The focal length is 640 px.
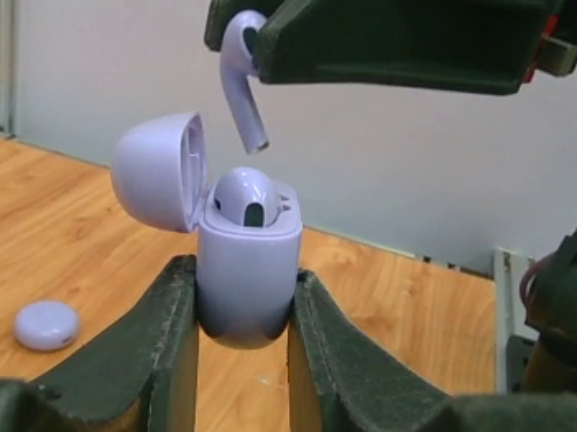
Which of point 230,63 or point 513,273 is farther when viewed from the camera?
point 513,273

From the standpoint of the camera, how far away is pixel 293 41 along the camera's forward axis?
13.5 centimetres

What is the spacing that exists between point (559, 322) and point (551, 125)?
35.8 centimetres

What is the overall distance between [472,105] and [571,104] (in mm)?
106

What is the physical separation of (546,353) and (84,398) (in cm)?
48.8

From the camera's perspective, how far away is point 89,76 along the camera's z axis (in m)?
0.893

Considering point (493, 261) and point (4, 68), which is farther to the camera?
point (4, 68)

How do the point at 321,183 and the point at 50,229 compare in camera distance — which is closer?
the point at 50,229

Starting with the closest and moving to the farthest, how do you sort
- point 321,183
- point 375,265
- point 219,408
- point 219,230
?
point 219,230, point 219,408, point 375,265, point 321,183

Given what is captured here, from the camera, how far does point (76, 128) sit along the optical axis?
0.929 meters

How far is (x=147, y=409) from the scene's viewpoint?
2.93 inches

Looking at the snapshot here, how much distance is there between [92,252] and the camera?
635 millimetres

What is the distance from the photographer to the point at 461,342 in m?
0.612

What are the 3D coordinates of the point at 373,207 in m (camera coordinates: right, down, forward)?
(0.110, -0.011, 0.848)

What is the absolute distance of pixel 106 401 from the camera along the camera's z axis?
70 millimetres

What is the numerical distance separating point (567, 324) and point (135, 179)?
0.417 m

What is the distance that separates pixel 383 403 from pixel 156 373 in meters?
0.030

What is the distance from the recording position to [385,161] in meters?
0.822

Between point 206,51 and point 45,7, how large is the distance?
0.822 feet

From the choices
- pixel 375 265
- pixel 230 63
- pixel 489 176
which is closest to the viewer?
pixel 230 63

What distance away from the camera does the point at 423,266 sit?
740 mm

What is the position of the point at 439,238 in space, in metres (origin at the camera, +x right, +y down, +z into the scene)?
(0.193, 0.029, 0.839)

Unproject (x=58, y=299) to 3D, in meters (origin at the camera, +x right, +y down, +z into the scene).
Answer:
(-0.201, 0.073, 0.550)
